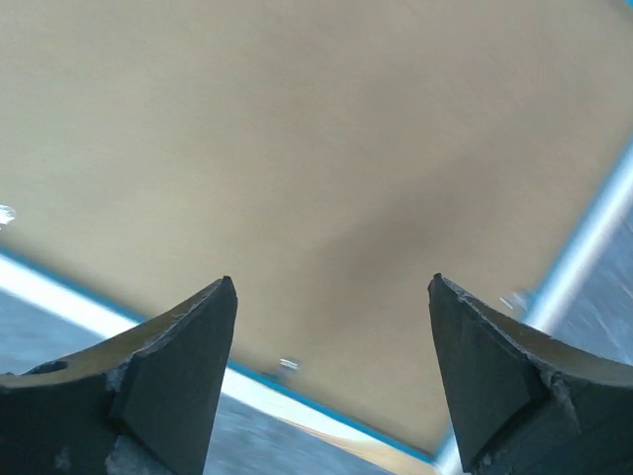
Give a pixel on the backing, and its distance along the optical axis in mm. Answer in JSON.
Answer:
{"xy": [315, 148], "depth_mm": 240}

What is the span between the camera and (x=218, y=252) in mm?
240

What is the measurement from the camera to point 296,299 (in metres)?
0.250

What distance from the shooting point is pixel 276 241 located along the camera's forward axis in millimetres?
244

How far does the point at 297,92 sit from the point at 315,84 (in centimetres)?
1.1

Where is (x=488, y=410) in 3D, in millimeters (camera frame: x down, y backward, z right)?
(38, -92, 38)

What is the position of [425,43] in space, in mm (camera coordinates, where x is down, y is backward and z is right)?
(-112, -243, 63)

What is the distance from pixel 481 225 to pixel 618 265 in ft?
0.367

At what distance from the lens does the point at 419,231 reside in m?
0.256

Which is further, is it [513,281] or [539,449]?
[513,281]

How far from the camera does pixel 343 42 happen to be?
0.234 metres

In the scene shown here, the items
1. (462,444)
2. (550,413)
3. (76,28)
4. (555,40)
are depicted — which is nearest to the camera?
(550,413)

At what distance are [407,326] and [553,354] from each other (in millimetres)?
188

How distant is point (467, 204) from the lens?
0.852ft

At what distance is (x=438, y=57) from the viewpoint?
0.806 ft

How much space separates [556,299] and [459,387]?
206 mm

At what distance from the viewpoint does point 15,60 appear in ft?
0.704

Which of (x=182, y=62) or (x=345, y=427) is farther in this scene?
(x=345, y=427)
